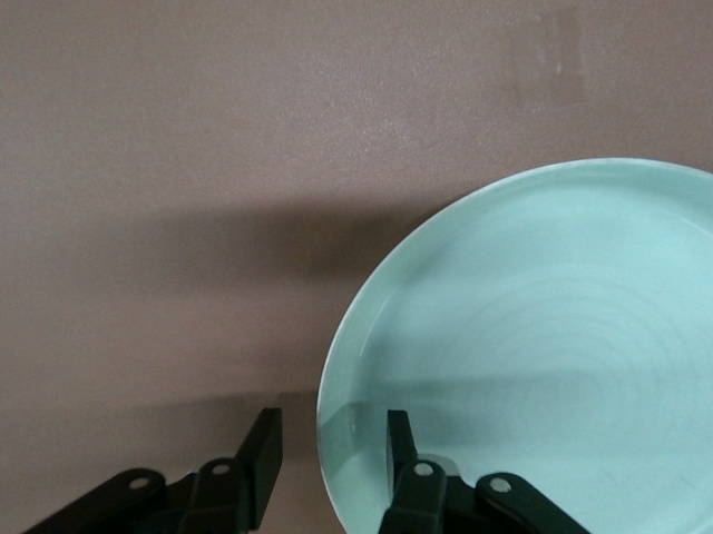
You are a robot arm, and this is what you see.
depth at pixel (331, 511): 18.1 cm.
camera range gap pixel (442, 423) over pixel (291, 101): 2.3 cm.
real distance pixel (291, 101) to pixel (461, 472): 15.5 cm.
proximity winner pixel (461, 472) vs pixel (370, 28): Pixel (370, 28).
